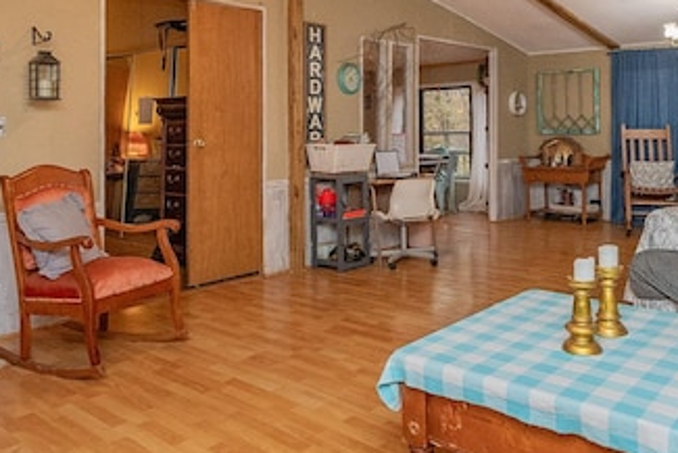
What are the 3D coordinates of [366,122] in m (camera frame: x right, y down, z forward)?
(0.26, -0.97, 6.09)

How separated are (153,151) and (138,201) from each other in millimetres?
524

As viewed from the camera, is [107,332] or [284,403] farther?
[107,332]

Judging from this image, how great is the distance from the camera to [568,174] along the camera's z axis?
7.54 m

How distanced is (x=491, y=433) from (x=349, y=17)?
15.0ft

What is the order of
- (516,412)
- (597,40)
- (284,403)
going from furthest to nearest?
(597,40), (284,403), (516,412)

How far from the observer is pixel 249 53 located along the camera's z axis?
17.1 ft

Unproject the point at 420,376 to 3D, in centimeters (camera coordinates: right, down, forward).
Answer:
(26, 46, 212)

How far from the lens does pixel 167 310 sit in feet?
15.0

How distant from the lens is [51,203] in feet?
12.0

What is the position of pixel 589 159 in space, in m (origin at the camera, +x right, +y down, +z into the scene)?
(3.03, -0.80, 7.74)

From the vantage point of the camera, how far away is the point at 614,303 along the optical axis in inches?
86.9

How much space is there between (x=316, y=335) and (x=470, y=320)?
5.07 feet

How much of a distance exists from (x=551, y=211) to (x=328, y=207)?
372 cm

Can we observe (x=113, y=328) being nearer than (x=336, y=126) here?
Yes

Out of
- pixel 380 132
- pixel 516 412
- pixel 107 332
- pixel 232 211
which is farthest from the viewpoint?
pixel 380 132

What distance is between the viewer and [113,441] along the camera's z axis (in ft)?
8.96

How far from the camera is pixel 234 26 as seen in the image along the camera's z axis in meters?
5.08

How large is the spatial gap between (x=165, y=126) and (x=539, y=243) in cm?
363

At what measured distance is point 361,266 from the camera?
5.62 meters

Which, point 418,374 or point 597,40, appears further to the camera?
point 597,40

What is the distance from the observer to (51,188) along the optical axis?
3.81 metres

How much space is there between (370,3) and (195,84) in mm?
2039
